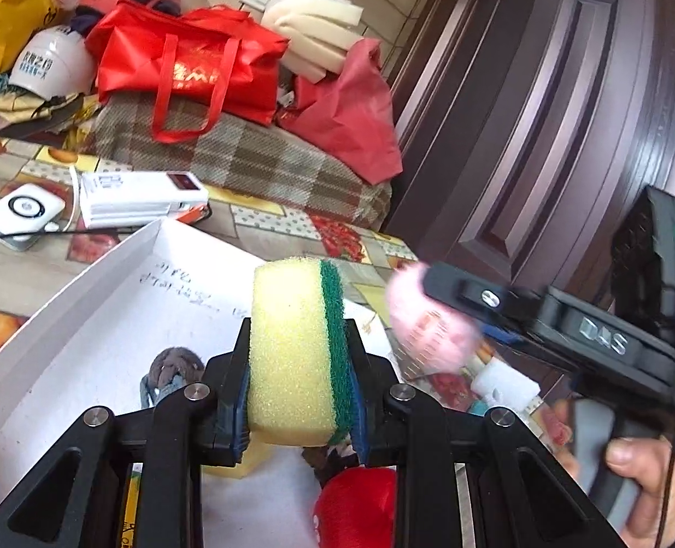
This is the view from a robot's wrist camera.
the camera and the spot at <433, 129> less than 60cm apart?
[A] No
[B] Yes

A

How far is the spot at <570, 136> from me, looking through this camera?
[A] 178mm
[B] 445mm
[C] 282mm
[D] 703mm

D

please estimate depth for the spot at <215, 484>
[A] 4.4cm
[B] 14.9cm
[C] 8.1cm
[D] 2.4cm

B

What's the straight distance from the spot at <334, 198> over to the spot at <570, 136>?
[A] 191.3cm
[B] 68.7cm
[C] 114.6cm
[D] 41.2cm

B

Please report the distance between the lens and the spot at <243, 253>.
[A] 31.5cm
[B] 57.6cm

A

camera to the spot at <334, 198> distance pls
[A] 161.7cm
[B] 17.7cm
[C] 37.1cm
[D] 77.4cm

D

